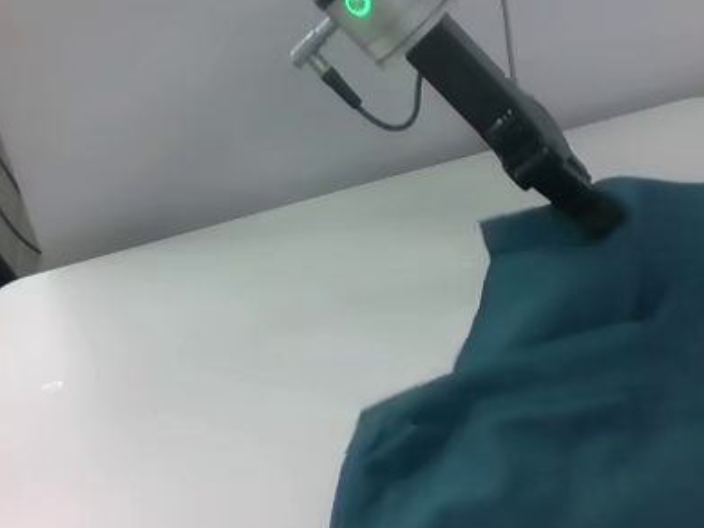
Question: What's the z-distance of the surface at (x=424, y=317) from the camera? Use a full sentence.
Answer: The picture puts the surface at (x=424, y=317) at a depth of 67.8 cm.

Question: distance from the surface at (x=254, y=161) to the surface at (x=308, y=169)? Use a full sentence.
Answer: The real-world distance between the surface at (x=254, y=161) and the surface at (x=308, y=169) is approximately 4.4 cm.

Question: In the actual world, the surface at (x=234, y=17) is how far from the surface at (x=397, y=472)? Use a full sentence.
Answer: A string stretched from the surface at (x=234, y=17) to the surface at (x=397, y=472) would measure 39.3 cm.

Question: Estimate the distance that separates the surface at (x=424, y=317) and the surface at (x=274, y=351). Use a full sentence.
Answer: The estimated distance from the surface at (x=274, y=351) to the surface at (x=424, y=317) is 9.5 cm.

Question: Please tell me the depth of the surface at (x=397, y=472) as seen from the camera. Use a full sentence.
Answer: The camera is separated from the surface at (x=397, y=472) by 55.0 cm.

